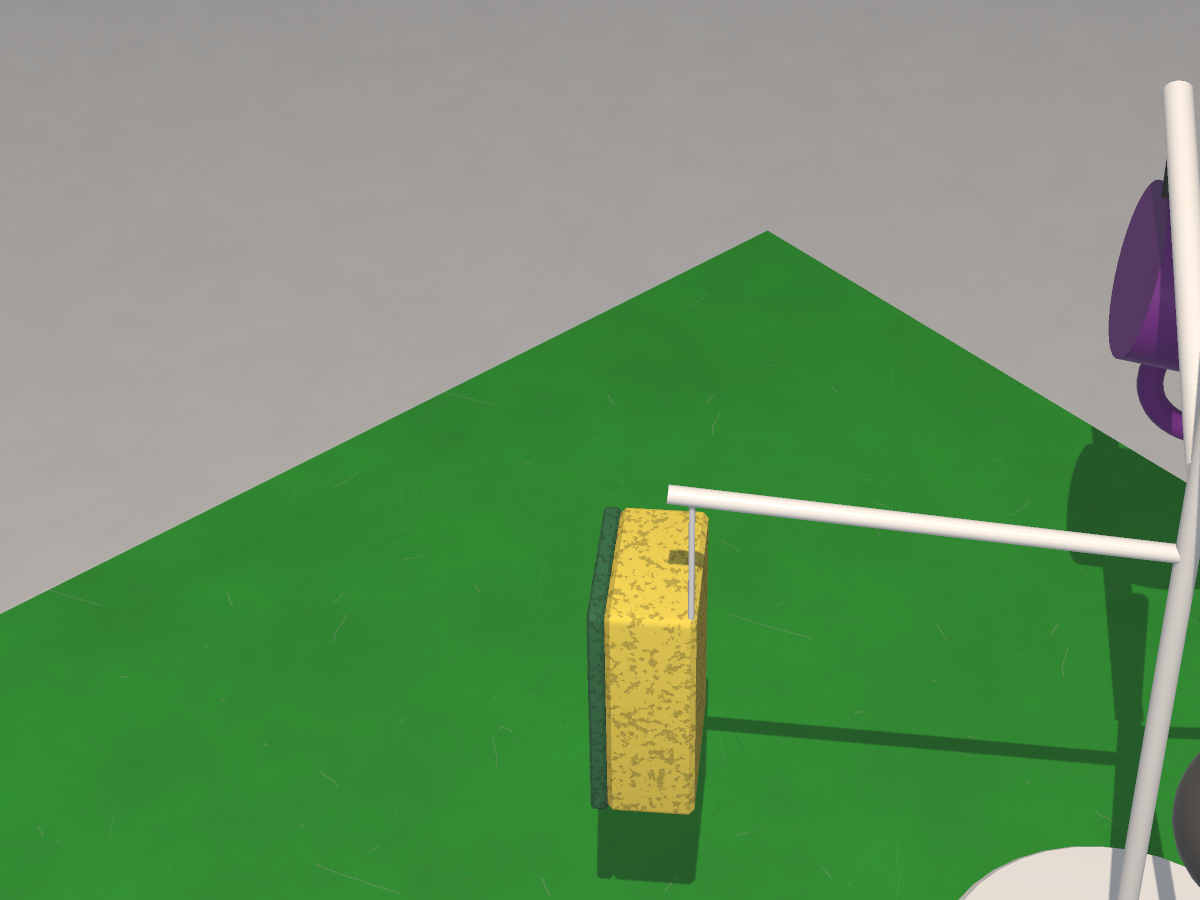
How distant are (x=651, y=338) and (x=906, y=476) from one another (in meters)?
0.168

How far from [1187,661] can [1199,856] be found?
0.460 m

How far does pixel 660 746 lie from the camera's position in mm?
876

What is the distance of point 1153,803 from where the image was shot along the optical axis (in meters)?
0.874

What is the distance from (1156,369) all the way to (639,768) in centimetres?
24.4

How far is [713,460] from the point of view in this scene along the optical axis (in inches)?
47.45

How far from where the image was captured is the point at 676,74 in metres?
2.974

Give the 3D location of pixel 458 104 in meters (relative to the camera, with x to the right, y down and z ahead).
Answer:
(-0.167, -0.408, 2.926)

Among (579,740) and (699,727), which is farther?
(579,740)

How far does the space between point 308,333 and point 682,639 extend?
1764mm

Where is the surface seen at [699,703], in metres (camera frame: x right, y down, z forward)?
(0.036, 0.091, 0.893)

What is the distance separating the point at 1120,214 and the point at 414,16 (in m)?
0.931

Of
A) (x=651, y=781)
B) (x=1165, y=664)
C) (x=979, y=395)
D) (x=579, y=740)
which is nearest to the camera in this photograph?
(x=1165, y=664)

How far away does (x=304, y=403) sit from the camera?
247.3 centimetres

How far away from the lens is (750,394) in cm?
124.6

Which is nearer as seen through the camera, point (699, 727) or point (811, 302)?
point (699, 727)

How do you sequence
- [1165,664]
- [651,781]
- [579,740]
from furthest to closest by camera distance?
[579,740] → [651,781] → [1165,664]

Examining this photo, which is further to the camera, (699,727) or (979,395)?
(979,395)

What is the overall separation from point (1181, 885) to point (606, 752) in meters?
0.249

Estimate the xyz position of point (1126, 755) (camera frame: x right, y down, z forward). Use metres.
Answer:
(0.222, 0.129, 1.045)

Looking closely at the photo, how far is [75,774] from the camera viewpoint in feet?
3.431

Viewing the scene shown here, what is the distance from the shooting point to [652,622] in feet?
2.761

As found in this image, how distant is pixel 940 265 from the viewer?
8.683ft
